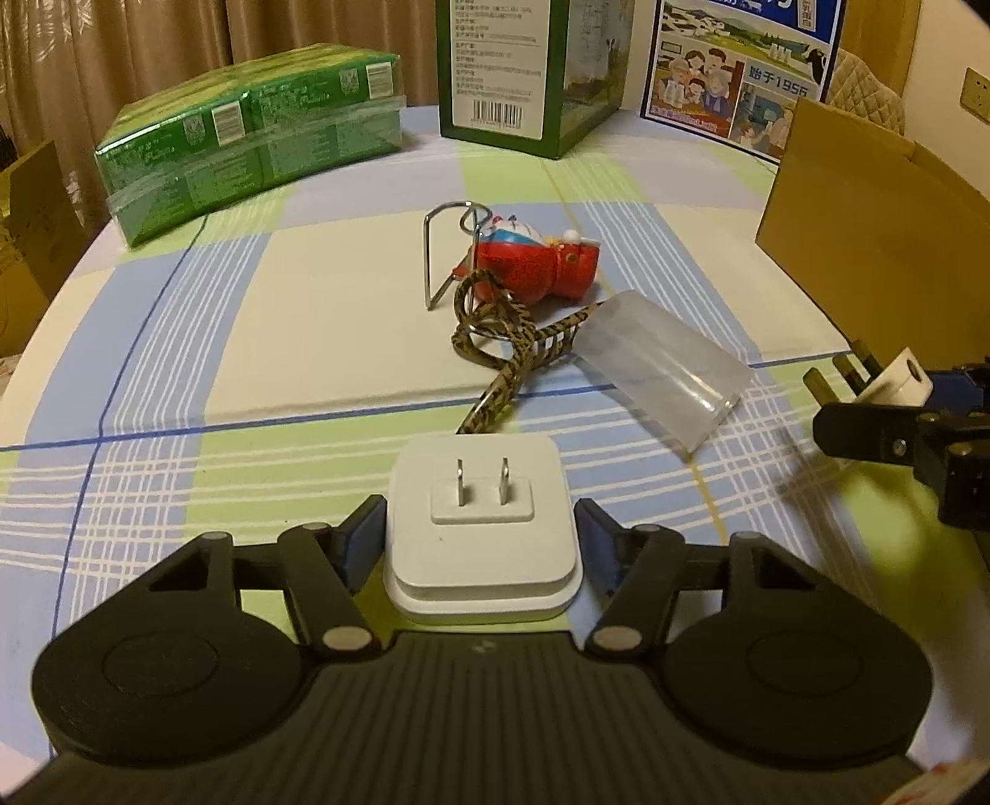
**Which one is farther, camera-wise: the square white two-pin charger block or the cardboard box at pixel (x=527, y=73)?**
The cardboard box.

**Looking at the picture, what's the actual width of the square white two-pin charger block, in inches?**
2 in.

